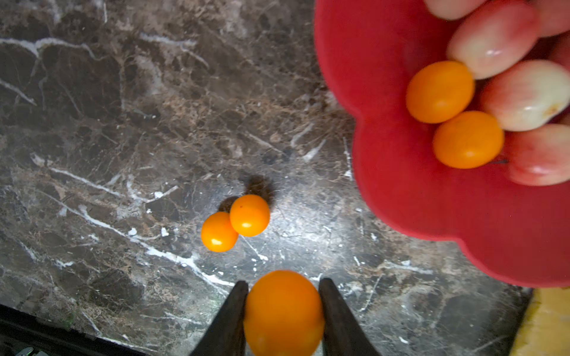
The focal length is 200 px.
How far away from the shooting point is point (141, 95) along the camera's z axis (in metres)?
0.174

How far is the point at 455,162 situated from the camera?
0.409ft

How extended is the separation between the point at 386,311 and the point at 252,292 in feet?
0.585

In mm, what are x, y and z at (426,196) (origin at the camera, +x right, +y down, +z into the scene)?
(91, 11, 127)

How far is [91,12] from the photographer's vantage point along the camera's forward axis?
162 mm

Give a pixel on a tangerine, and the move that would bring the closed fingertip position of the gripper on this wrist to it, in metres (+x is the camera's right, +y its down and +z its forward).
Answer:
(283, 311), offset (-0.001, -0.004, -0.021)

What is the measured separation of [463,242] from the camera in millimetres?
114

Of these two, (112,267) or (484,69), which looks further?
(112,267)

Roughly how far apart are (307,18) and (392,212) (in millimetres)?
135

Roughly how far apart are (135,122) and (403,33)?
22.2cm

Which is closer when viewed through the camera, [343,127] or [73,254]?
[343,127]

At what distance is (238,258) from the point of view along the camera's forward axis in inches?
8.07

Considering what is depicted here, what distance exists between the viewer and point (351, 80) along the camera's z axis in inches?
4.24

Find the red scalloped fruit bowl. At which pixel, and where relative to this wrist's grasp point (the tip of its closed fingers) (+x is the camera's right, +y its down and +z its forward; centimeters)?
[401, 184], offset (7.3, -4.6, 2.9)

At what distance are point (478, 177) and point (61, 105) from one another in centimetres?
35.6

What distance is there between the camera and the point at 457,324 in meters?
0.188

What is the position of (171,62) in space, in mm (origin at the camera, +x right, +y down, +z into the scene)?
(-92, -87, 163)

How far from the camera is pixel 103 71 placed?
174mm

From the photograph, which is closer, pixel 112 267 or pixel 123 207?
pixel 123 207
